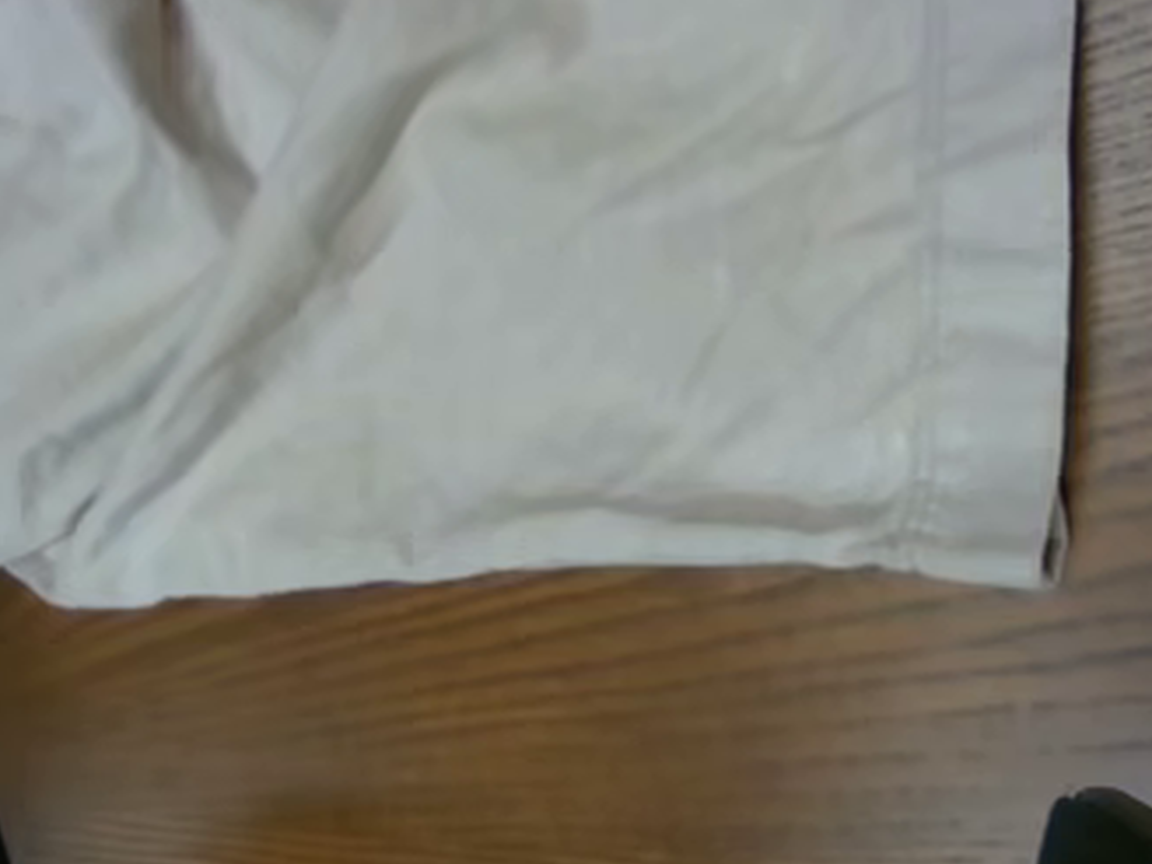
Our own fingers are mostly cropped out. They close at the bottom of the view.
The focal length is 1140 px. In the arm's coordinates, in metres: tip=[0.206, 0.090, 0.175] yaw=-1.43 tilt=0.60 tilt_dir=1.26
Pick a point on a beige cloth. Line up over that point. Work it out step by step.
Beige cloth: pixel (432, 159)
Going straight down, the gripper lands at: (966, 460)
Gap right in the image ≈ -0.150 m
Gap up in the image ≈ 0.069 m
Image right, in the arm's axes = (cos(yaw), sin(yaw)) = (cos(-1.43), sin(-1.43)) = (0.140, -0.990)
Image up, in the arm's axes = (-sin(yaw), cos(yaw)) = (0.990, 0.140)
Move = gap right * image right + gap up * image up = -0.150 * (0.140, -0.990) + 0.069 * (0.990, 0.140) = (0.047, 0.158) m
Target = tip + move = (0.206, 0.090) + (0.047, 0.158) = (0.253, 0.248) m
Distance to move = sqrt(0.047^2 + 0.158^2) = 0.165 m
Lined up to begin with (within 0.02 m)? 0.165 >= 0.02, so no
